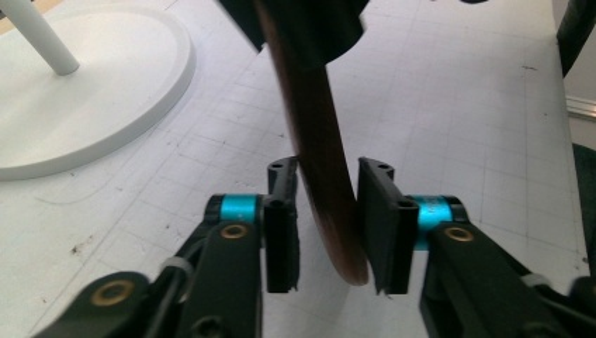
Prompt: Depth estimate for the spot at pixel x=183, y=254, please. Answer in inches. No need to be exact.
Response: 3

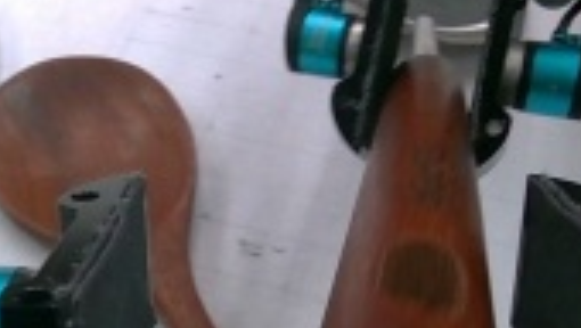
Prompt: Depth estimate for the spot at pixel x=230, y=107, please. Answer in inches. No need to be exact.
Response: 12

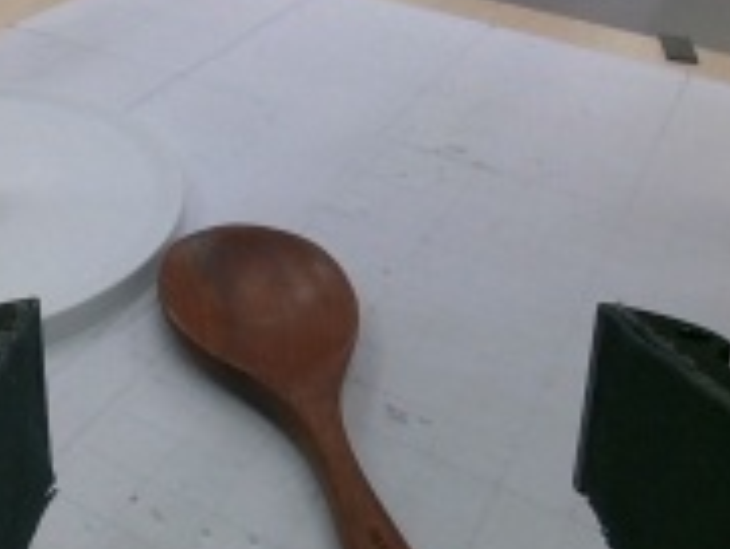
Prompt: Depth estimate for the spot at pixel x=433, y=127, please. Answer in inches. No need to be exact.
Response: 19

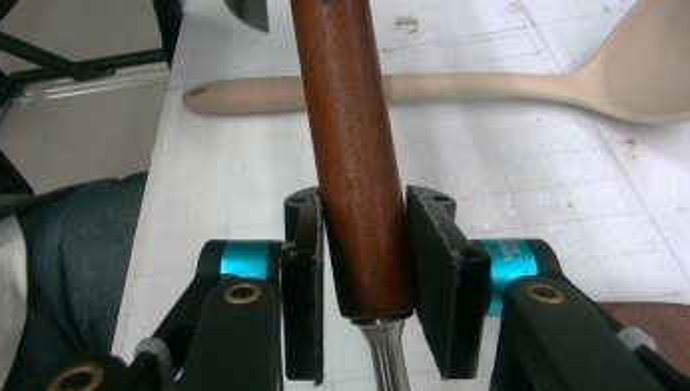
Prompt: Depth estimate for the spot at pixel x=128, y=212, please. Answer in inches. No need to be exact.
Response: 13

